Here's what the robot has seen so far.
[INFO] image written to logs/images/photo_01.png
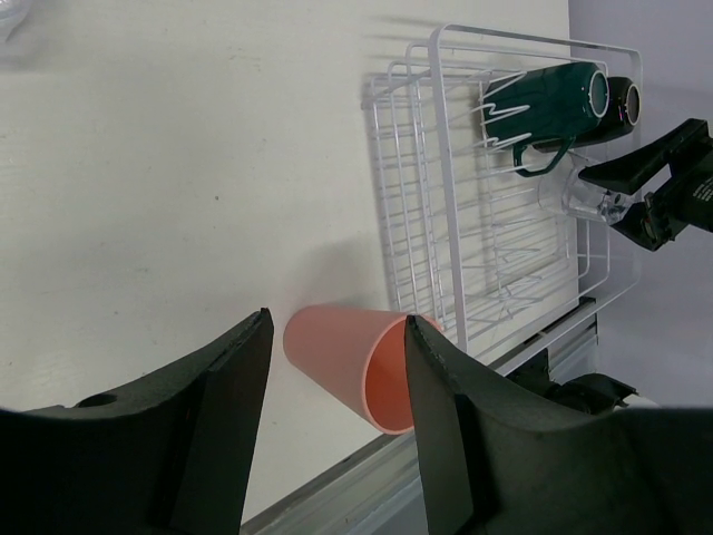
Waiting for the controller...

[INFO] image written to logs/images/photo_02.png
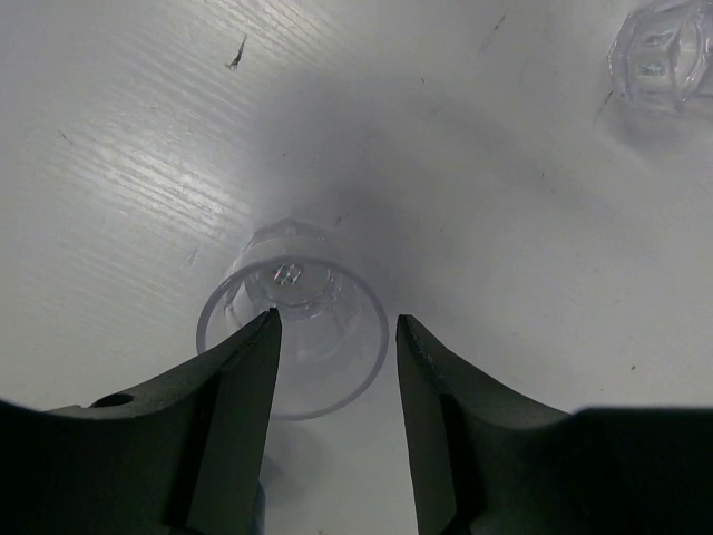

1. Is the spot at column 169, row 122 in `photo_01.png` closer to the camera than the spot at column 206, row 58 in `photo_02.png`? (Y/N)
N
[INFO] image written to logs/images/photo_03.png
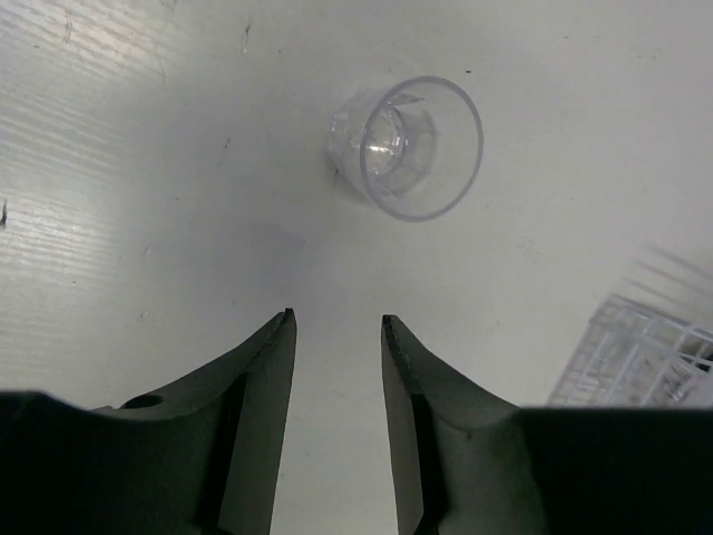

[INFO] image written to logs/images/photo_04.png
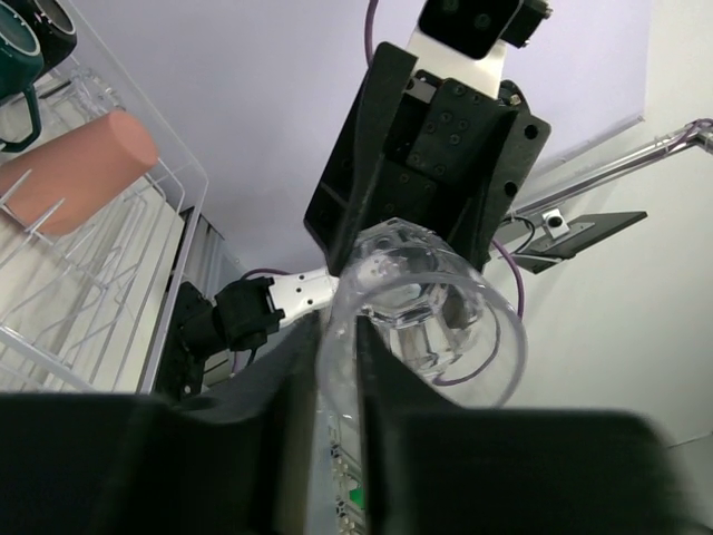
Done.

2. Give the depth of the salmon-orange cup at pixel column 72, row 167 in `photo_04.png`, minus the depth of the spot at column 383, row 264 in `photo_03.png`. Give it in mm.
106
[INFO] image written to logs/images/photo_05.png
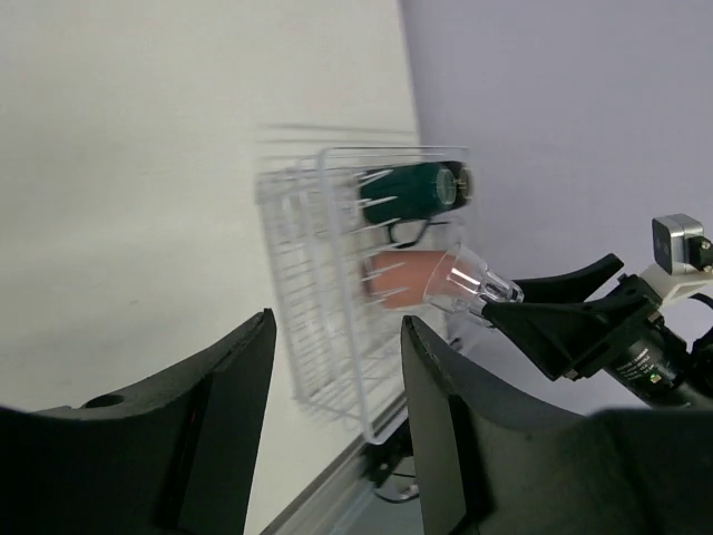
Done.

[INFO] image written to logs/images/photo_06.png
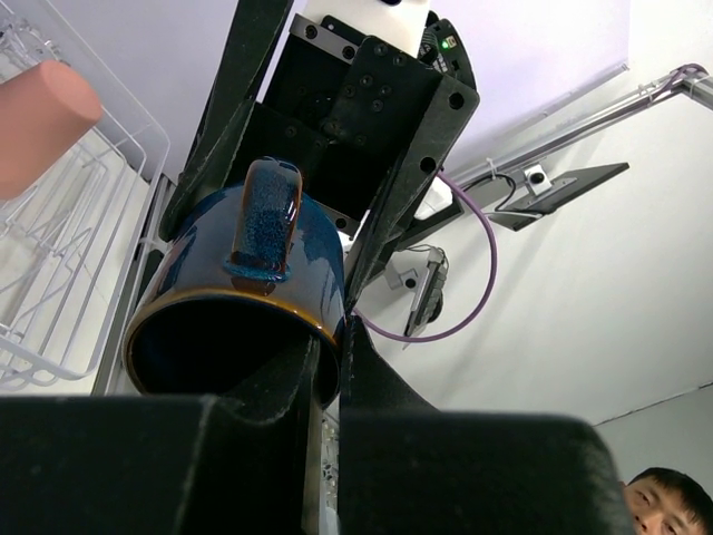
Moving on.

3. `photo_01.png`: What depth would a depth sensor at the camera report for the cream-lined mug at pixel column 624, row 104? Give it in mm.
487
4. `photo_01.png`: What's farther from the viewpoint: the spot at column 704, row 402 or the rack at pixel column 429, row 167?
spot at column 704, row 402
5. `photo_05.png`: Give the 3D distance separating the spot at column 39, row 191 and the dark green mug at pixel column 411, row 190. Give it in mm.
397
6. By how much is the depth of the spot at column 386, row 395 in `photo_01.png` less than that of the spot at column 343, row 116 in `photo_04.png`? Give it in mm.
389
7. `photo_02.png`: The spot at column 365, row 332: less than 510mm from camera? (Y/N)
Y
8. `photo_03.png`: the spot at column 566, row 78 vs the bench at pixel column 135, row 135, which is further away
spot at column 566, row 78
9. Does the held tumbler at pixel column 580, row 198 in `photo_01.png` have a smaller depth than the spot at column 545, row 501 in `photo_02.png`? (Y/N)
N
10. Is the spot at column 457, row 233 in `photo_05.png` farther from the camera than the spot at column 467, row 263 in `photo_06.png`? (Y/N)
N
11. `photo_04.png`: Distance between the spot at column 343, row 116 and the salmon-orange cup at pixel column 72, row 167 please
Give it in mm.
443
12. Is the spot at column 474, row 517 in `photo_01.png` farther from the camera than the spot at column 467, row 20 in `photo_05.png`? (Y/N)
N
